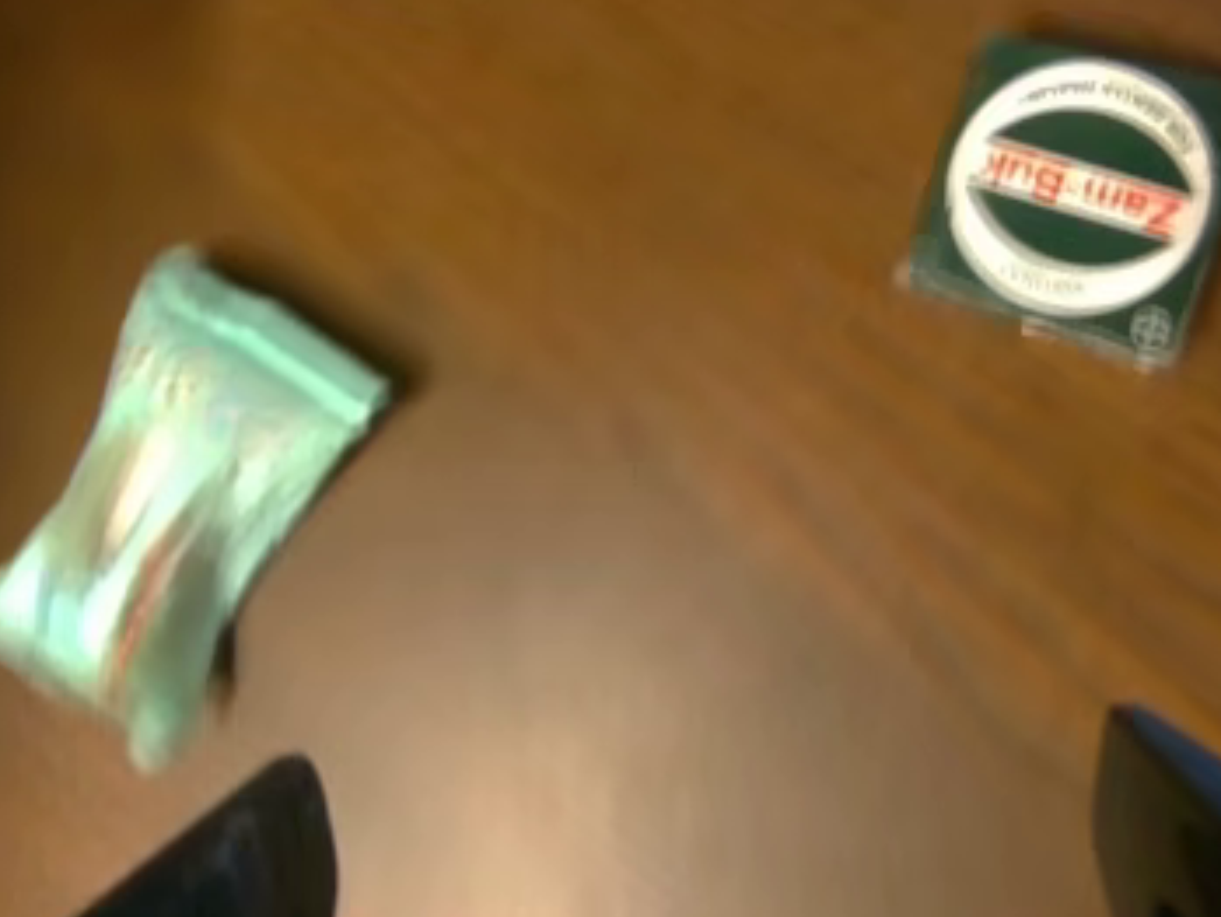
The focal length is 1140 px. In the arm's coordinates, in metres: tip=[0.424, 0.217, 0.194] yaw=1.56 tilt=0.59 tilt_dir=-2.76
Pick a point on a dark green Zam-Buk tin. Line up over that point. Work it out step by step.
Dark green Zam-Buk tin: pixel (1100, 141)
Where the gripper would land: (871, 639)
Error right in the image ≈ 0.055 m
Error up in the image ≈ 0.113 m
Image right, in the arm's axes = (cos(yaw), sin(yaw)) = (cos(1.56), sin(1.56)) = (0.011, 1.000)
Image up, in the arm's axes = (-sin(yaw), cos(yaw)) = (-1.000, 0.011)
Move = error right × image right + error up × image up = 0.055 × (0.011, 1.000) + 0.113 × (-1.000, 0.011) = (-0.112, 0.056) m
Goal = tip + move = (0.424, 0.217) + (-0.112, 0.056) = (0.312, 0.273) m
Distance to move = √((-0.112)² + 0.056²) = 0.125 m
Lined up before moving (within 0.02 m)? 0.125 ≥ 0.02, so no
